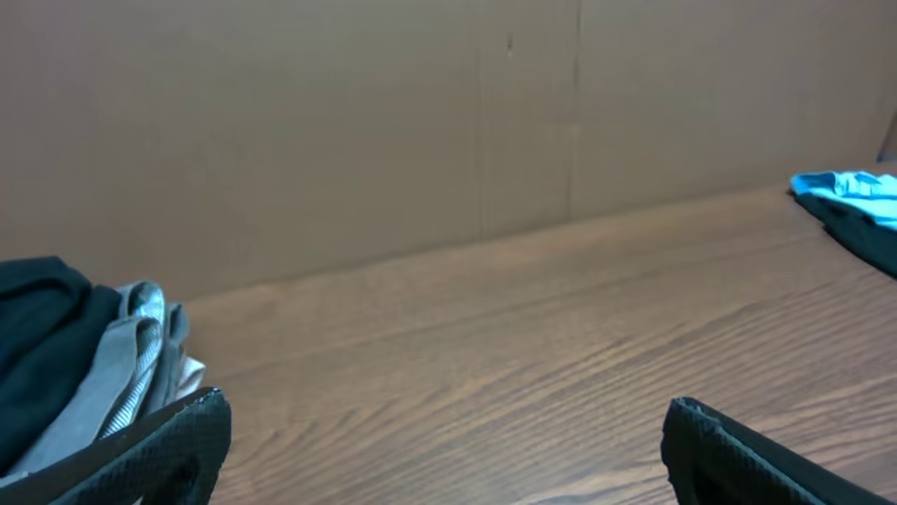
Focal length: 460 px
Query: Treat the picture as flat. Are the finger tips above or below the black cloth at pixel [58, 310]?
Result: below
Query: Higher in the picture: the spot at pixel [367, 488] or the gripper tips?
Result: the gripper tips
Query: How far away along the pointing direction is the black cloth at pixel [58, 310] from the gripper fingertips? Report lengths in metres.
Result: 0.20 m
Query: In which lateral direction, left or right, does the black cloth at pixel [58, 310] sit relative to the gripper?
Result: left
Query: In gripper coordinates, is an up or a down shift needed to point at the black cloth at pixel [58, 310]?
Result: down
